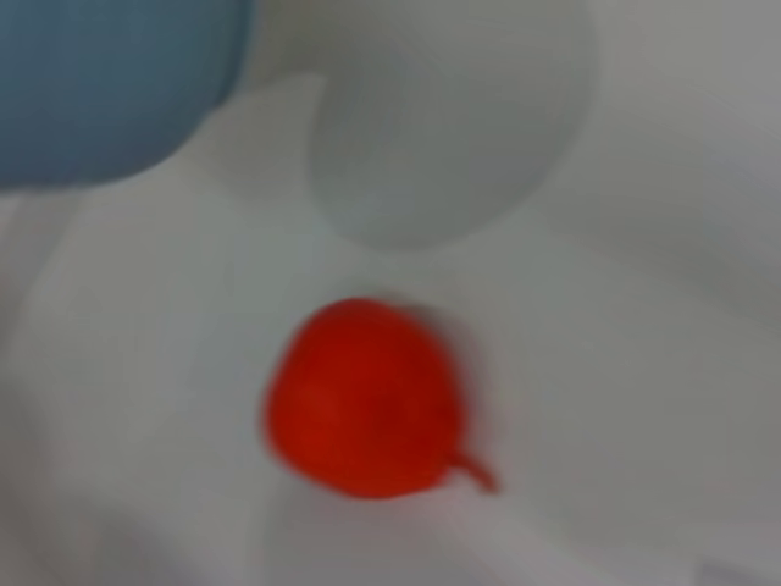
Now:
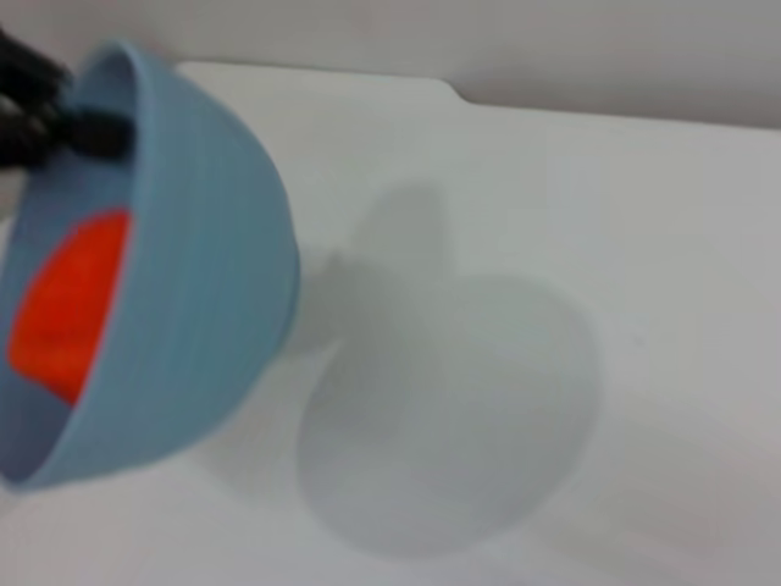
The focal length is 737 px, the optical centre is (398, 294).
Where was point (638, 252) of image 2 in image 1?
out of view
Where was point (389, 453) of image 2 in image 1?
[437, 233]
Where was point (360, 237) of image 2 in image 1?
out of view
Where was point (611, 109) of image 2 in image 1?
out of view
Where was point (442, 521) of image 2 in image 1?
[499, 300]
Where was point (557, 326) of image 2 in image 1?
[616, 79]
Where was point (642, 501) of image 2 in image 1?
[712, 270]
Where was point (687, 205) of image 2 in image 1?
out of view
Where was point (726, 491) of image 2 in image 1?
out of view
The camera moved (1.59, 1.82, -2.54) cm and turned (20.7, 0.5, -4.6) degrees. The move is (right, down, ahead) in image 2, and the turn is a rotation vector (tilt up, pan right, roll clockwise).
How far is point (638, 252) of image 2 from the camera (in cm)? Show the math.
In image 1: out of view, so can't triangulate
Depth by eye ≈ 35.8 cm
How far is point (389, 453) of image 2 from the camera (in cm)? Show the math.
In image 1: (437, 233)
Lens distortion: small
Corrected for the turn = (437, 233) rotated by (-20.7, -0.5, 4.6) degrees = (426, 508)
Disparity in y = 508 − 453 = 55 px
Pixels from centre = 508 − 294 = 214 px
Depth = (focal length × move down − pixels from centre × move ahead) ÷ disparity = (737 × 1.82 − 214 × (-2.54)) ÷ 55 = (1341.34 − (-543.56)) ÷ 55 = 1884.9 ÷ 55 = 34.3 cm
